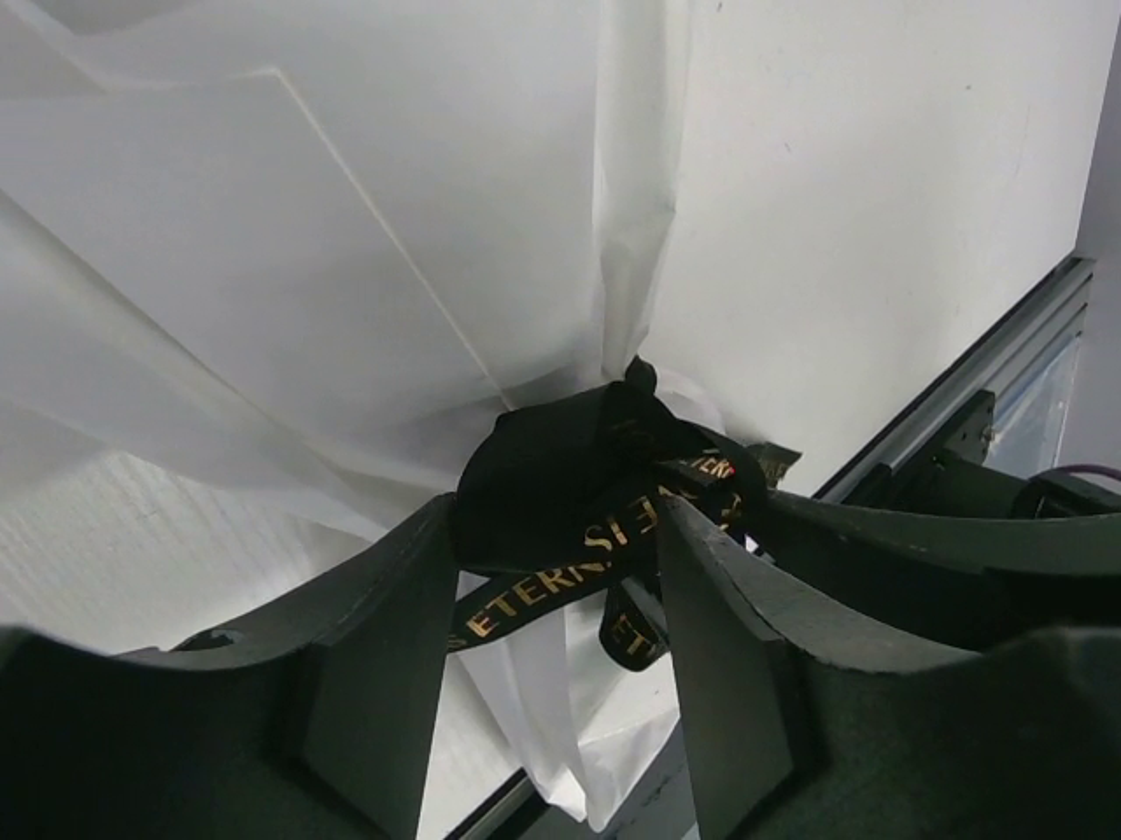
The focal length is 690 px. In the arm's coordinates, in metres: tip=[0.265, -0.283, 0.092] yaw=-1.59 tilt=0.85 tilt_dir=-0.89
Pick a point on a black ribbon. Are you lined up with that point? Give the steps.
Black ribbon: pixel (554, 515)
Where the gripper would land if it went straight down: (499, 477)
Error right in the picture ≈ 0.010 m
Error up in the picture ≈ -0.011 m
Picture right, in the arm's axes = (cos(yaw), sin(yaw)) = (cos(-1.59), sin(-1.59)) = (-0.019, -1.000)
Picture up, in the arm's axes = (-sin(yaw), cos(yaw)) = (1.000, -0.019)
Move = error right * picture right + error up * picture up = 0.010 * (-0.019, -1.000) + (-0.011) * (1.000, -0.019) = (-0.011, -0.010) m
Target = tip + move = (0.265, -0.283) + (-0.011, -0.010) = (0.254, -0.293) m
Distance to move = sqrt((-0.011)^2 + (-0.010)^2) = 0.015 m
Lined up (within 0.02 m)? 0.015 < 0.02, so yes
